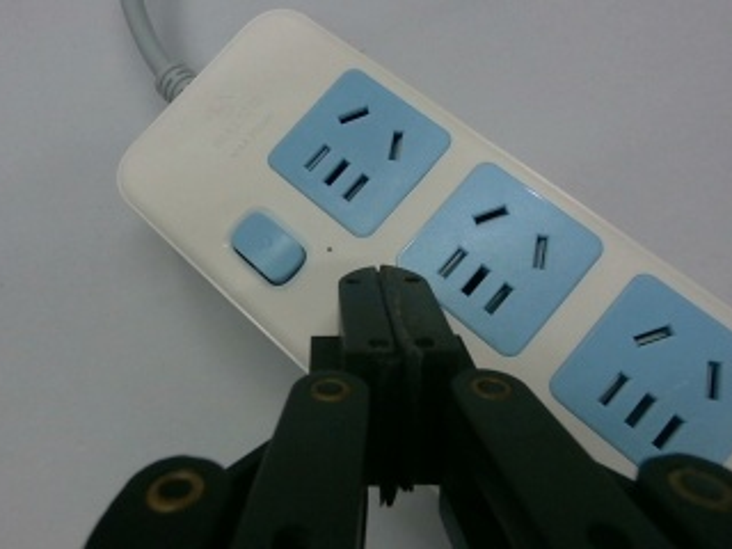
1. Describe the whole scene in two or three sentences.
A white power strip with blue socket panels and a blue switch lies diagonally on a plain, pale surface. A grey cable leaves its upper-left end. The closed jaws of a black gripper reach in from the bottom of the picture.
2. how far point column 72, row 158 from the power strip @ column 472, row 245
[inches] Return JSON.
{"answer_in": 5.4}
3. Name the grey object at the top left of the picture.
A power cable
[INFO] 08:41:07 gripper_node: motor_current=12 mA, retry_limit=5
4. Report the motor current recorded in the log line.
12 mA
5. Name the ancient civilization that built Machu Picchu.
Machu Picchu was built by the Inca civilization.
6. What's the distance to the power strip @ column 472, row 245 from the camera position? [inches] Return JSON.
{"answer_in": 4.5}
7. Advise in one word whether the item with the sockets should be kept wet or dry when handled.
Dry
